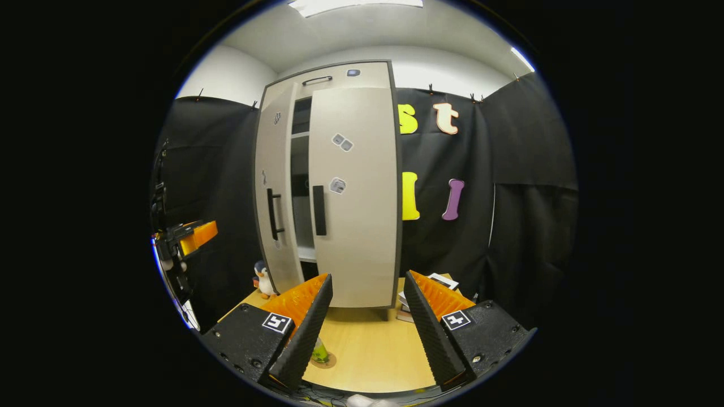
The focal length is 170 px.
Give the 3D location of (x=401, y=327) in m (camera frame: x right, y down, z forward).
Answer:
(0.155, 0.496, 0.524)

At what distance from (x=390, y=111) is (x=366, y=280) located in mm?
605

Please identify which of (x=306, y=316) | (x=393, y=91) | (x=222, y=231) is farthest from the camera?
(x=222, y=231)

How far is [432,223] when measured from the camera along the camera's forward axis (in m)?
1.007

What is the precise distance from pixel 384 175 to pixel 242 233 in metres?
1.095

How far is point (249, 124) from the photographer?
33.94 inches

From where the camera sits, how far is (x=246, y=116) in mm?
802

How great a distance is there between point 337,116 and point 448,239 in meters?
1.016

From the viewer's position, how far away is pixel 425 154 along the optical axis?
917 mm

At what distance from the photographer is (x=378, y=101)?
399mm

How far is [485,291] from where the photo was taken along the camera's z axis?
3.034 ft

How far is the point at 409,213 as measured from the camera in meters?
1.008

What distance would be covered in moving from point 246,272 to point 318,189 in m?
1.095

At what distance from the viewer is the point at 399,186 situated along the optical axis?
0.458 meters

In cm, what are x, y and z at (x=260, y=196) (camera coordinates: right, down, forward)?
(-35.7, -8.2, 51.5)

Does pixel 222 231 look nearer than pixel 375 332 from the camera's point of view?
No

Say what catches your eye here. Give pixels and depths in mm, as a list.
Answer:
- penguin toy [263, 280]: 693 mm

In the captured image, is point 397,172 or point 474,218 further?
point 474,218
